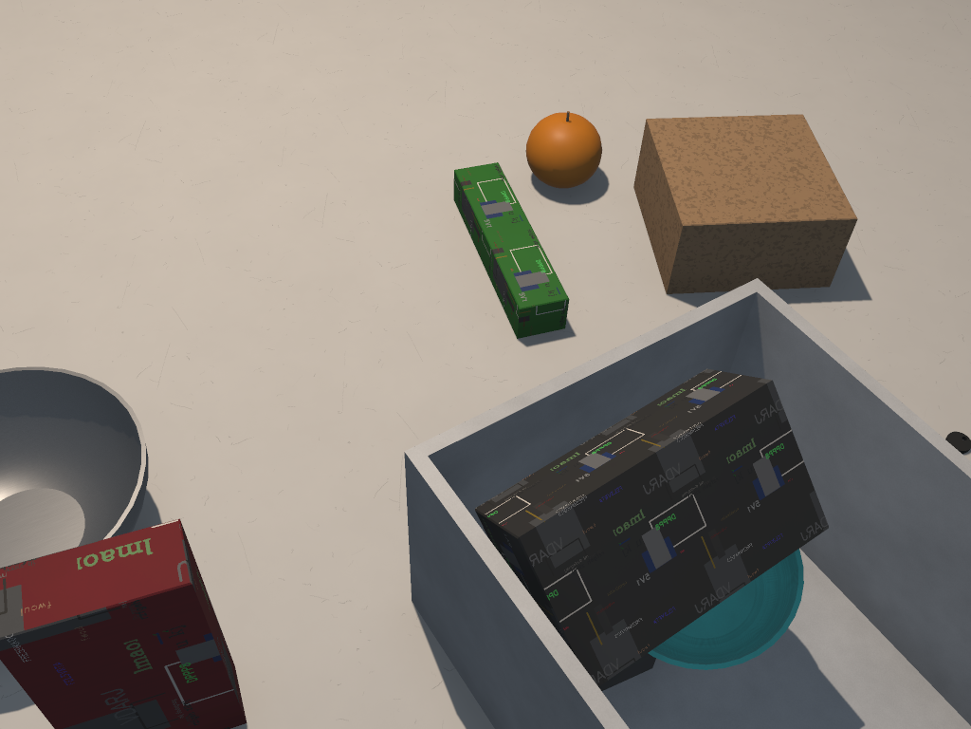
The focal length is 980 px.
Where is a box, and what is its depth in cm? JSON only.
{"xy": [658, 517], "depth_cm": 50.7}
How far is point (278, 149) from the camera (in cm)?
97.5
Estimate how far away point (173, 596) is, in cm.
47.1
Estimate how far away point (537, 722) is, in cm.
52.0
